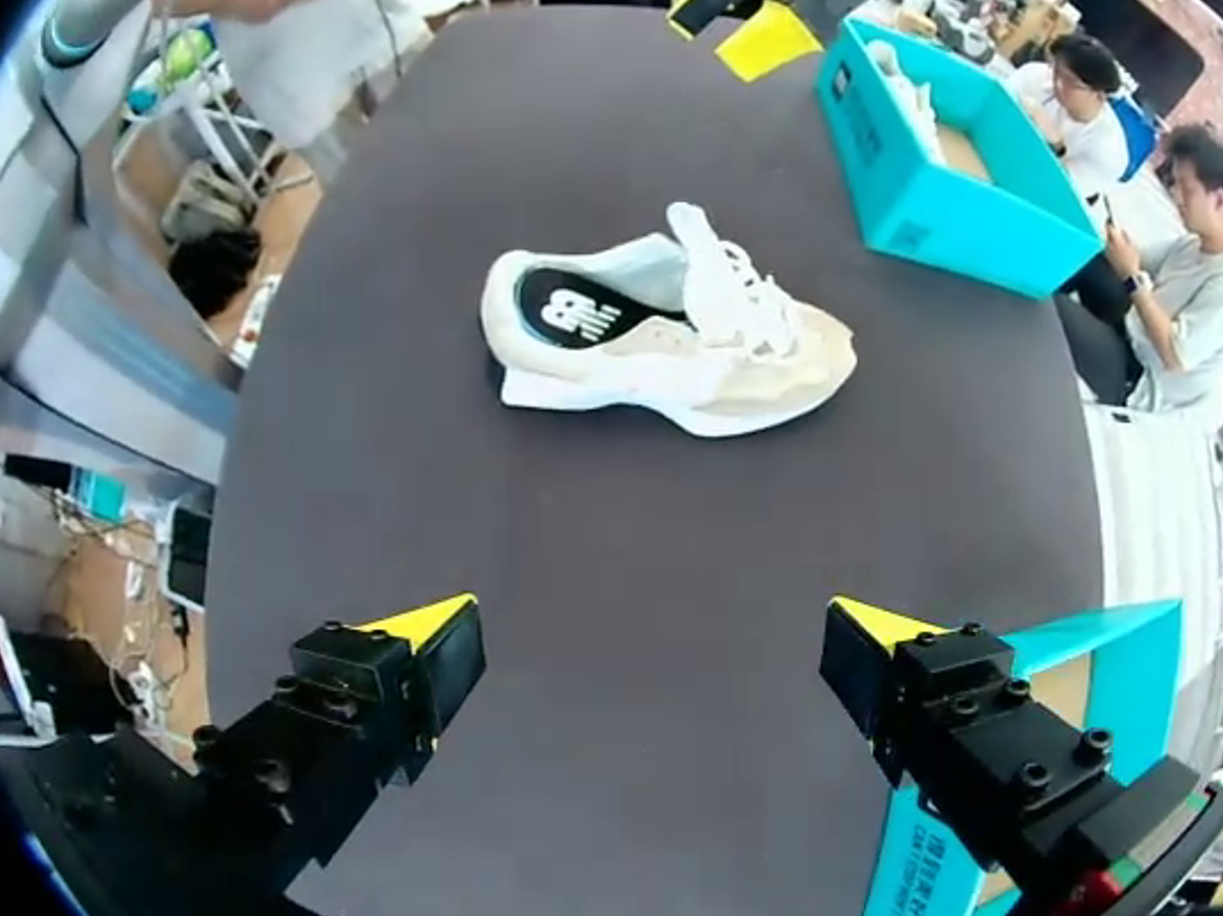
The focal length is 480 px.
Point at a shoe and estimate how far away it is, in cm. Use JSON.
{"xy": [664, 326], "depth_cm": 27.9}
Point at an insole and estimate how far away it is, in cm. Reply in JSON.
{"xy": [569, 310], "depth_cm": 31.3}
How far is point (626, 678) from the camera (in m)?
0.316
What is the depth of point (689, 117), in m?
0.507
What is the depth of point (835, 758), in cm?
30.3
